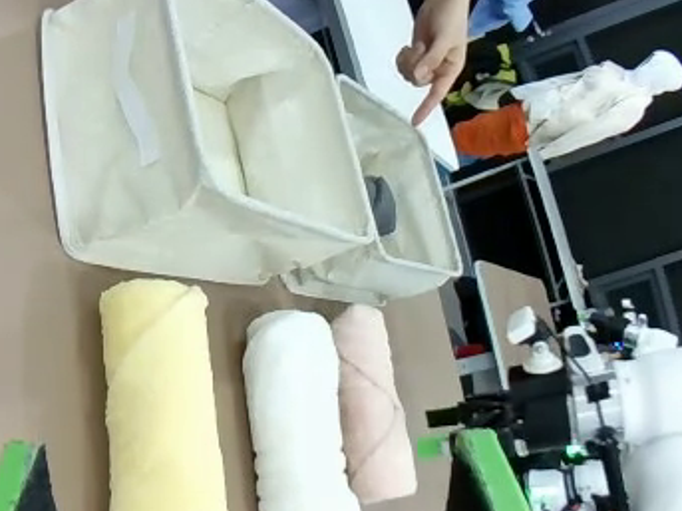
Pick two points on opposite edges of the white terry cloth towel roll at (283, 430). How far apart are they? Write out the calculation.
Real size ≈ 7.5 cm
Opposite edges: (254, 434), (338, 423)
Apparent size = √((338 - 254)² + (434 - 423)²) = 85 px
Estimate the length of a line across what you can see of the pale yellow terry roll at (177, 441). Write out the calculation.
Real size ≈ 7.2 cm
Opposite edges: (110, 443), (217, 440)
Apparent size = √((217 - 110)² + (443 - 440)²) = 107 px
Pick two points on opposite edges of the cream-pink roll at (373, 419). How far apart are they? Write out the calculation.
Real size ≈ 21.3 cm
Opposite edges: (356, 305), (386, 499)
Apparent size = √((386 - 356)² + (499 - 305)²) = 196 px
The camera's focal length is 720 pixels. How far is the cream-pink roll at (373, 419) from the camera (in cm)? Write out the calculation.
Distance = focal length · real size / apparent size = 720 · 21.3 / 196 = 78.2 cm
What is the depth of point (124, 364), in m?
0.475
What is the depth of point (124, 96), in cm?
51.9
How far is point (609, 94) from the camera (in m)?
2.717
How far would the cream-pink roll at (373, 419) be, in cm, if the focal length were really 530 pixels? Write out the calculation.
Distance = focal length · real size / apparent size = 530 · 21.3 / 196 = 57.6 cm
